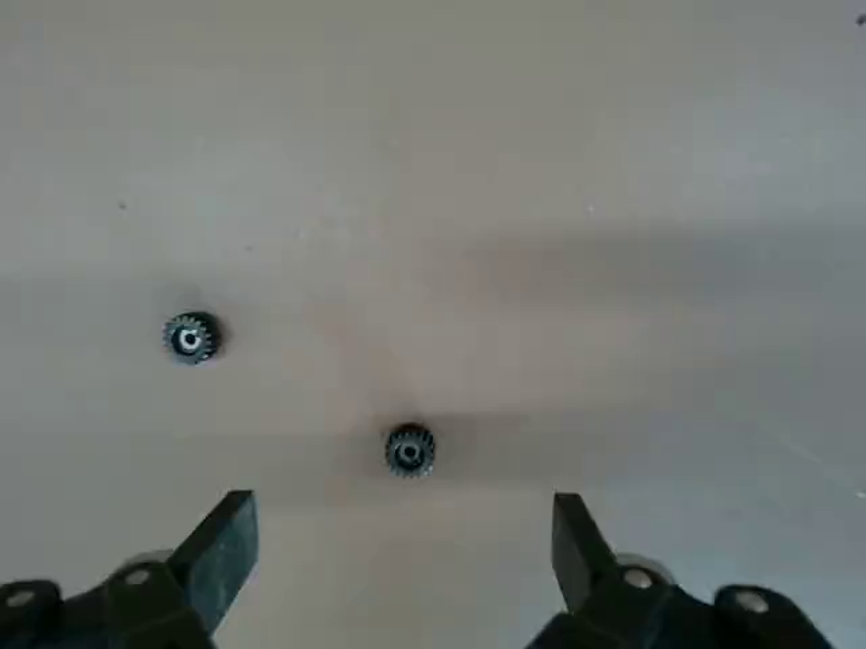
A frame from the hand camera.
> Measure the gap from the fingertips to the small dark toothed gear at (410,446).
roughly 7.4 cm
